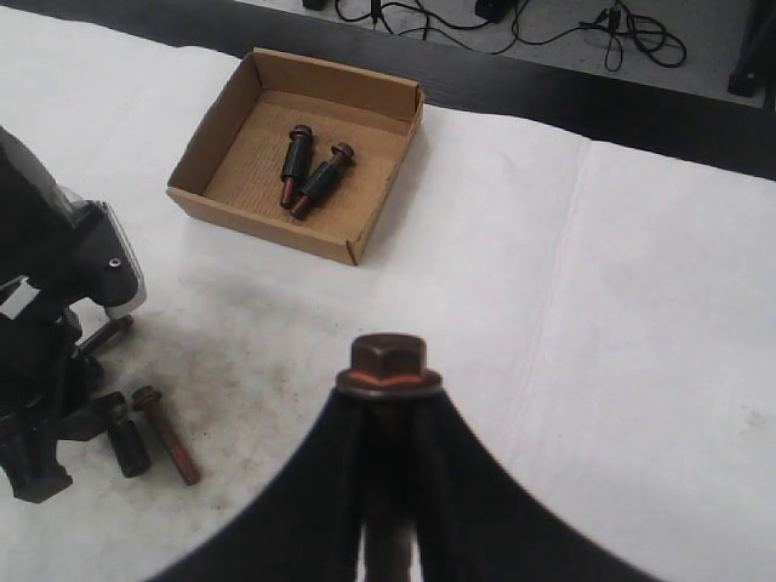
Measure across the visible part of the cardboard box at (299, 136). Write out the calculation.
Actual span ≈ 15.8 cm
Opposite edges: (267, 239), (323, 61)
Span in pixels = √((323 − 267)² + (239 − 61)²) = 187 px
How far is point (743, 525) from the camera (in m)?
0.35
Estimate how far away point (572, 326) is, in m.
0.42
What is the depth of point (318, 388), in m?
0.42
